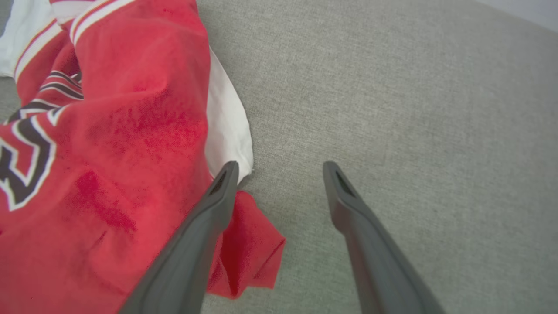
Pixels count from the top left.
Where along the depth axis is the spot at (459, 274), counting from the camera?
I'd say 145 mm.
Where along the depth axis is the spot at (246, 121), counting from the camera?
I'd say 159 mm.
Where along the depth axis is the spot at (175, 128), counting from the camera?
I'd say 98 mm.
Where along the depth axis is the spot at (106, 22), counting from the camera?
I'd say 120 mm.
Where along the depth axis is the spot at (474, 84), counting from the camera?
I'd say 191 mm.
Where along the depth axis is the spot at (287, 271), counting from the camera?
I'd say 141 mm.
